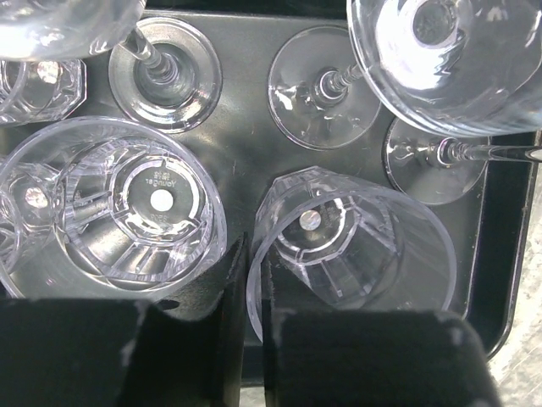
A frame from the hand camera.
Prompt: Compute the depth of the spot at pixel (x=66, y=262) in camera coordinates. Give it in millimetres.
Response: 173 mm

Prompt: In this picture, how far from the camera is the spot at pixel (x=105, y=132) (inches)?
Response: 7 in

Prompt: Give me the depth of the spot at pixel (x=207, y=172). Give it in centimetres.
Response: 20 cm

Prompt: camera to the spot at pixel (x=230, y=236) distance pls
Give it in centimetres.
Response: 21 cm

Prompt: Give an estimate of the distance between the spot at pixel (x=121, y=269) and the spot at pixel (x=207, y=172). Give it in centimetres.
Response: 7 cm

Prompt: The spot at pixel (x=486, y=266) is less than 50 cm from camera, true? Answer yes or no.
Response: yes

